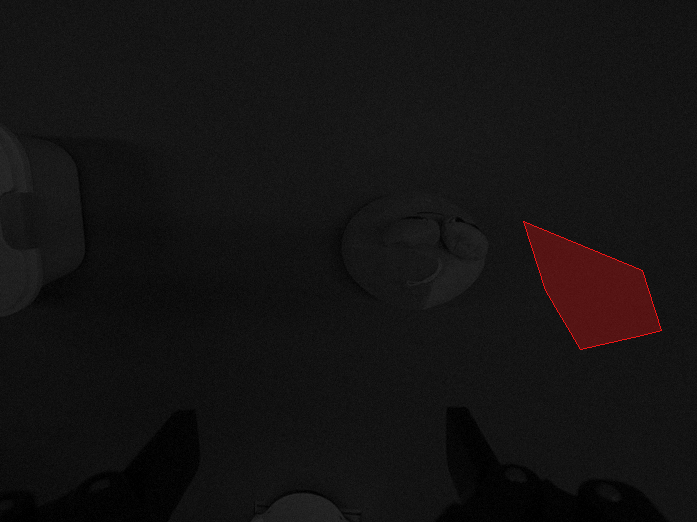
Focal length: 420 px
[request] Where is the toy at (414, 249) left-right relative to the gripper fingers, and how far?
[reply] I'd say 8.5 centimetres right.
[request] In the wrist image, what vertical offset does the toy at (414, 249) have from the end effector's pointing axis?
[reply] That's 3.8 centimetres up, gripper frame.
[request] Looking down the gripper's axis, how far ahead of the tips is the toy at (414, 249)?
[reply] Close to 31.9 centimetres.
